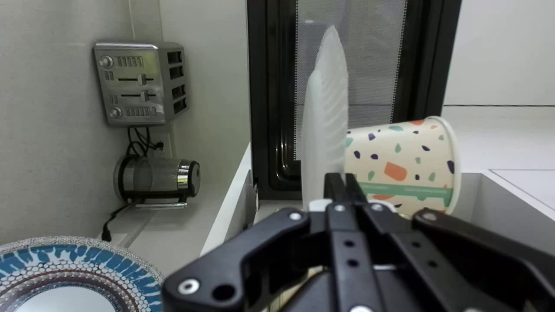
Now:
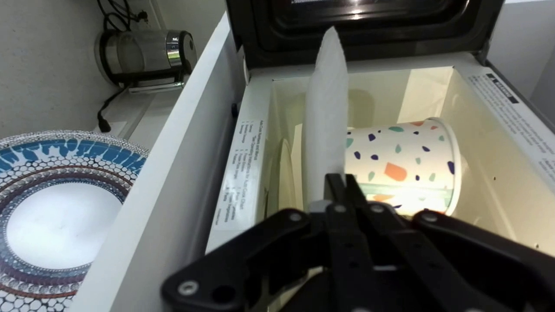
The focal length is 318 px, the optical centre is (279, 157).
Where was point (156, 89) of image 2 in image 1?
[159, 207]
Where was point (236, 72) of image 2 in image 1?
[249, 201]
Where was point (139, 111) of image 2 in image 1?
[140, 225]
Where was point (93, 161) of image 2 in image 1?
[97, 267]
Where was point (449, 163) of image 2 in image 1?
moved
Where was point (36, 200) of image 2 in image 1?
[40, 301]
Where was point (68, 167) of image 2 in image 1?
[74, 272]
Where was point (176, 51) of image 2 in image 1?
[185, 176]
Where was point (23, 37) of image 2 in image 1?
[66, 156]
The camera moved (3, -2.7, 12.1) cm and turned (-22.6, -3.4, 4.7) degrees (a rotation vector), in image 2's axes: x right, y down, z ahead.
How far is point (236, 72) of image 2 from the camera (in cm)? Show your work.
Same point in image 1: (249, 201)
Lens distortion: small
With the camera's turn undone = (249, 201) rotated by (22.6, 3.4, -4.7) degrees = (266, 75)
Disparity in x = 266 - 236 = 30 px
Pixels from centre = 266 - 279 = -13 px
Depth = (focal length · move right - pixels from centre · move ahead) / disparity = (318 · 3 - (-13) · 12.1) / 30 = (954 - (-157.3)) / 30 = 1111.3 / 30 = 37.0 cm
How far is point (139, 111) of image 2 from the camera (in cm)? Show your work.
Same point in image 1: (140, 225)
Lens distortion: small
With the camera's turn undone = (140, 225) rotated by (22.6, 3.4, -4.7) degrees = (164, 108)
Disparity in x = 164 - 139 = 25 px
Pixels from centre = 164 - 279 = -115 px
Depth = (focal length · move right - pixels from centre · move ahead) / disparity = (318 · 3 - (-115) · 12.1) / 25 = (954 - (-1391.5)) / 25 = 2345.5 / 25 = 93.8 cm
